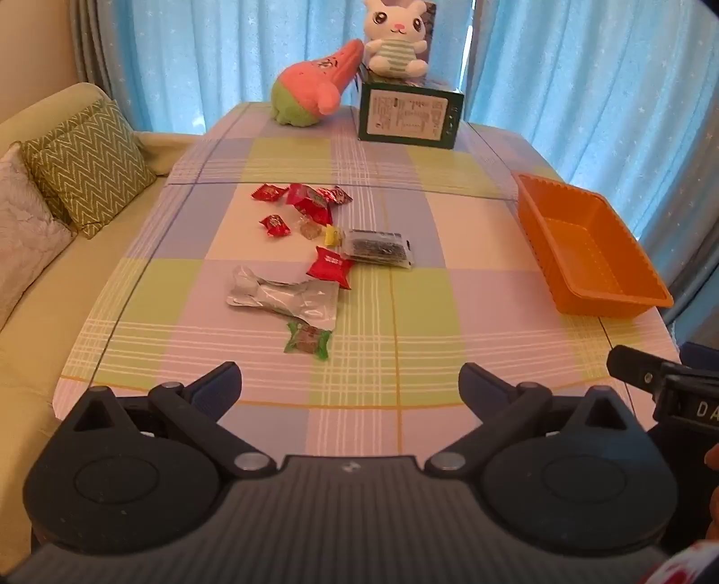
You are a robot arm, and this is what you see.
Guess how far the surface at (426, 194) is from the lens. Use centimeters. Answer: around 51.5 centimeters
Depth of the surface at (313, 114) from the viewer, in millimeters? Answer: around 627 millimeters
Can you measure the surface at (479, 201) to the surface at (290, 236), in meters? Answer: around 0.316 meters
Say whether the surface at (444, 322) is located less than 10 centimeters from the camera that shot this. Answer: nope
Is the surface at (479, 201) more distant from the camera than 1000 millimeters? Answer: nope
